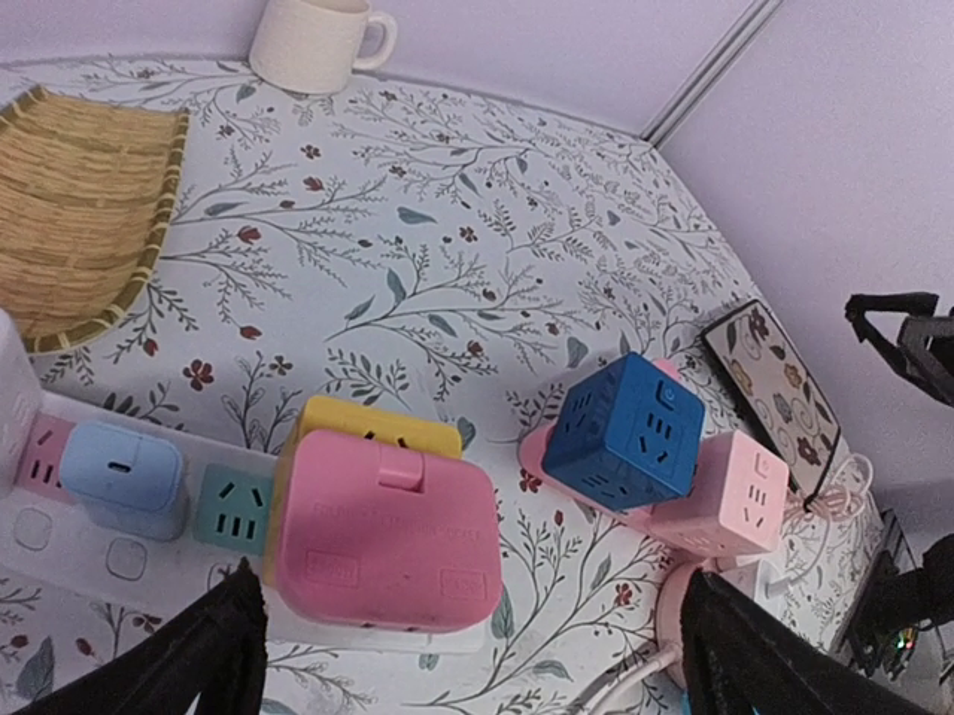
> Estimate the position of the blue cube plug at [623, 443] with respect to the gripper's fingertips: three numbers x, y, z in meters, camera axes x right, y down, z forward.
(0.070, -0.009, 0.134)
